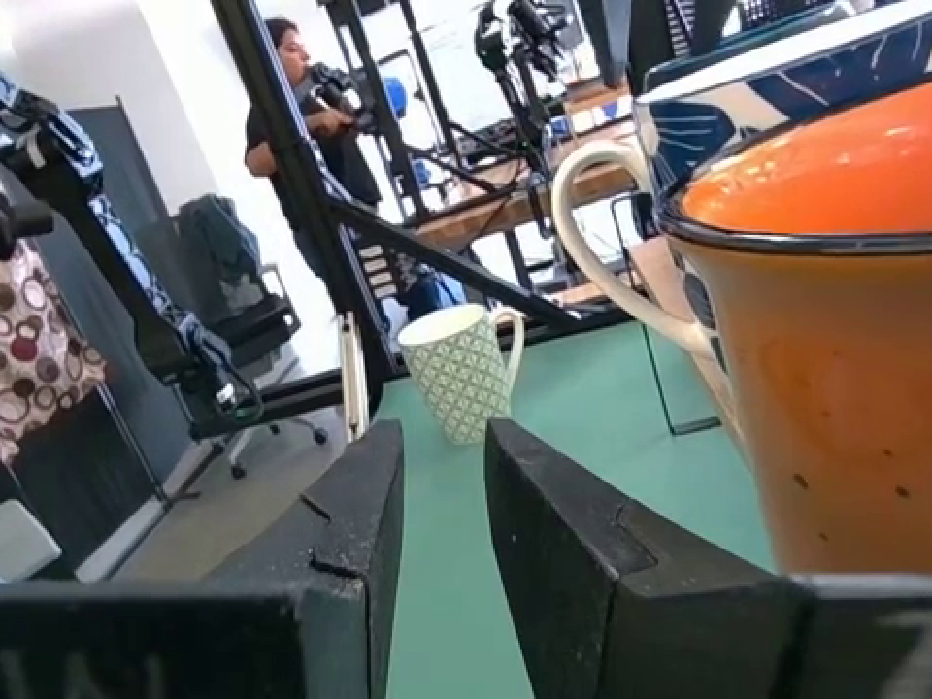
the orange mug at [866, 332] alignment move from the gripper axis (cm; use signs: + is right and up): 4.1, 3.3
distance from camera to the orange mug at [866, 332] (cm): 6.9
